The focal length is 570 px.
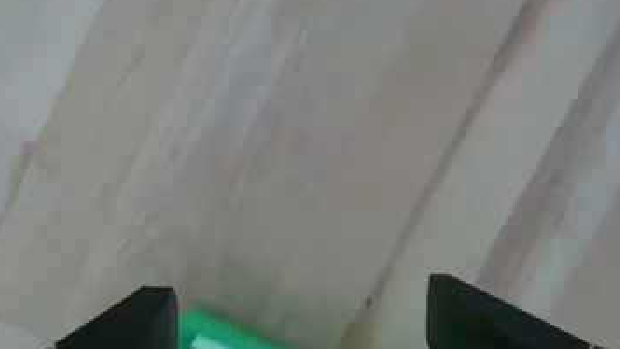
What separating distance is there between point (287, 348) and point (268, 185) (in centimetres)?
8.8

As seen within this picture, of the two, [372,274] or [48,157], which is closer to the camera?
[48,157]

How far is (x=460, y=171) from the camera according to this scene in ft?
0.99

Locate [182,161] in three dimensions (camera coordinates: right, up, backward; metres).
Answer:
(-0.065, 0.006, -0.283)

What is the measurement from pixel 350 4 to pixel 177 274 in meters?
0.16

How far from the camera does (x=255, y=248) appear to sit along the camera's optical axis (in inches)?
11.50

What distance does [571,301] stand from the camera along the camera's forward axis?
1.042 ft

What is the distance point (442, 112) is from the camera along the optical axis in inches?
11.73

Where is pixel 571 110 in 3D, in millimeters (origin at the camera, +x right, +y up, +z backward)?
(133, 32, -307)

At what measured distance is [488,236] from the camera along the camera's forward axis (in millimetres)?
308

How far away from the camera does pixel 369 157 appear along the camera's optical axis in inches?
11.62

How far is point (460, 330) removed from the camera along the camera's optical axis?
0.304 ft

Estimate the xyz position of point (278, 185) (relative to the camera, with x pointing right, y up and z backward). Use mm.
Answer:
(-17, -6, -290)

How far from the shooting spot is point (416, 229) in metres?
0.30

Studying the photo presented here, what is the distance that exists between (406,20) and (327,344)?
6.79 inches

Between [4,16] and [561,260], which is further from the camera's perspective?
[561,260]

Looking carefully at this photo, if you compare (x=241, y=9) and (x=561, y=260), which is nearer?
(x=241, y=9)

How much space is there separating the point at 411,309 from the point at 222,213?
0.370 feet

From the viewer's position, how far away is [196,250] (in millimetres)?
288

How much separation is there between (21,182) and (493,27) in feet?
0.82

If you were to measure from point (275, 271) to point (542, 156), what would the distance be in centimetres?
15.1
